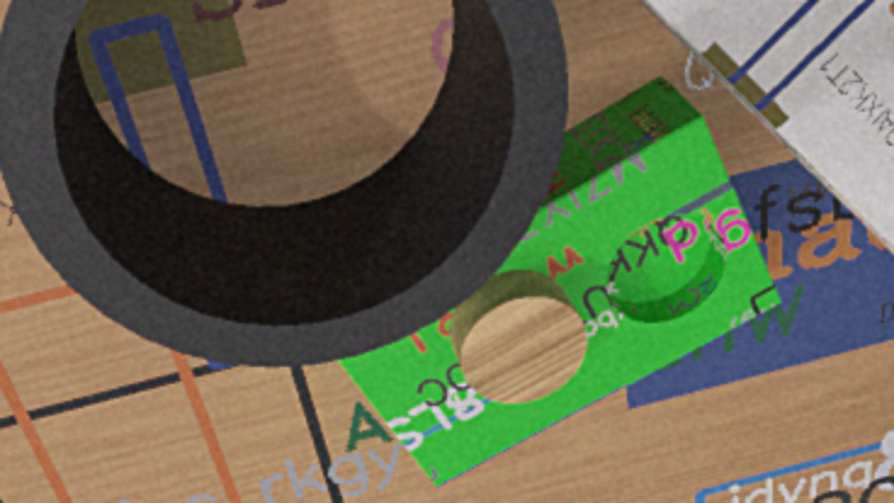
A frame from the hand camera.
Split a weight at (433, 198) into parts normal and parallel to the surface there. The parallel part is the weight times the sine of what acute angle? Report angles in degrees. 90
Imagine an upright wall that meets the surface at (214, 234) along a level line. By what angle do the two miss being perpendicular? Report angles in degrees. 90
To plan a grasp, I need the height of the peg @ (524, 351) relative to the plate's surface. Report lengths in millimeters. 11
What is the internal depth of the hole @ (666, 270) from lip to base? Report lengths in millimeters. 9
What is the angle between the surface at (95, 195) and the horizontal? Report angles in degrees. 90
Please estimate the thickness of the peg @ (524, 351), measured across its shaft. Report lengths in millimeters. 27
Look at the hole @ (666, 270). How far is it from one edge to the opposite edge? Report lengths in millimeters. 27
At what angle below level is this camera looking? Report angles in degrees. 57
